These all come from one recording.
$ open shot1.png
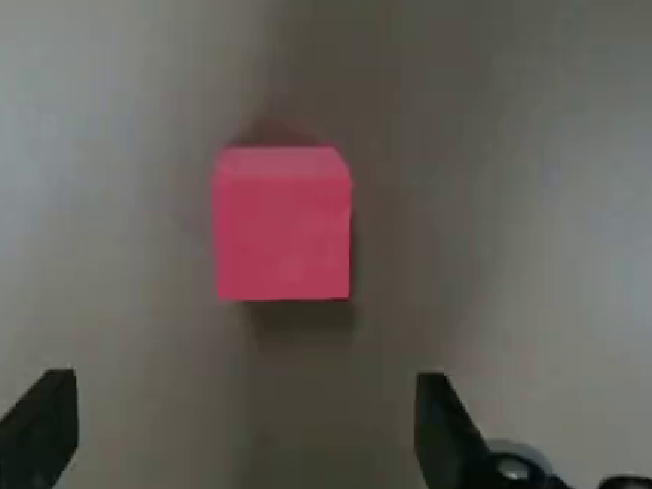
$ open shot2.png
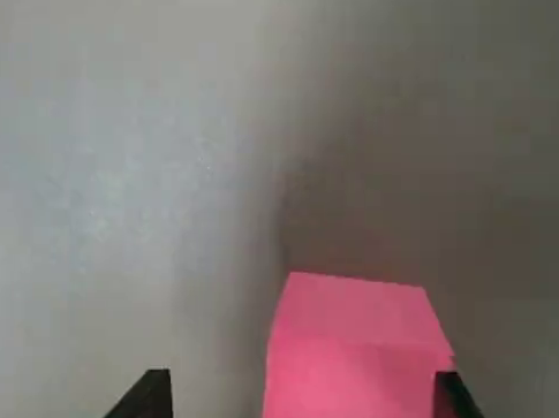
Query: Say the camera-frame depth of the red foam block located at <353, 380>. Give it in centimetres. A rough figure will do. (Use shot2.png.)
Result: Approx. 15 centimeters
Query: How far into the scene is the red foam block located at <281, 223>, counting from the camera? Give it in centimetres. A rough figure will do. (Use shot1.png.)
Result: Approx. 25 centimeters
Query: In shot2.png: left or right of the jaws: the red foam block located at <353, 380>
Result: Right
